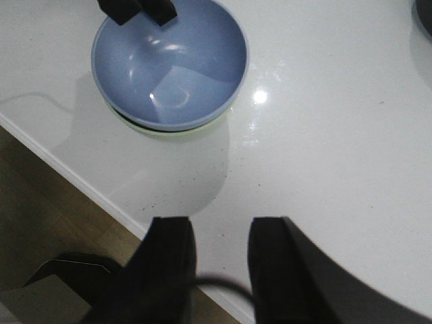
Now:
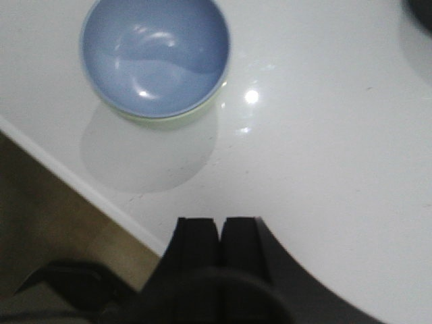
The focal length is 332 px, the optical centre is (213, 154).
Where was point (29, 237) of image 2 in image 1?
[40, 229]
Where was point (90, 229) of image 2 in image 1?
[100, 224]
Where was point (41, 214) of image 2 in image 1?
[52, 207]
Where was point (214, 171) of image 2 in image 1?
[226, 181]
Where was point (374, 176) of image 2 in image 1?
[386, 191]
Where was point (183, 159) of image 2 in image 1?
[196, 169]
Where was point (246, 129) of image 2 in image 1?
[257, 140]
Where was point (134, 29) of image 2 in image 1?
[150, 39]
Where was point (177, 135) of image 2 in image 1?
[190, 144]
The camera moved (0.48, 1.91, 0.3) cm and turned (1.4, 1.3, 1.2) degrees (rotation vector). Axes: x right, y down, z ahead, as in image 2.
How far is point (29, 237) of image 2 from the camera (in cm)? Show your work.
In image 1: (40, 229)
Lens distortion: small
With the camera's turn undone = (40, 229) rotated by (-1.4, -1.3, -1.2) degrees = (31, 242)
Disparity in y = 242 - 237 = 5 px, too small to triangulate
Depth ~ 101.5 cm
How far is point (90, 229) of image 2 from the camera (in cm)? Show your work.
In image 1: (100, 224)
Lens distortion: small
With the camera's turn undone = (100, 224) rotated by (-1.4, -1.3, -1.2) degrees = (92, 236)
Disparity in y = 236 - 229 = 7 px, too small to triangulate
Depth ~ 102.5 cm
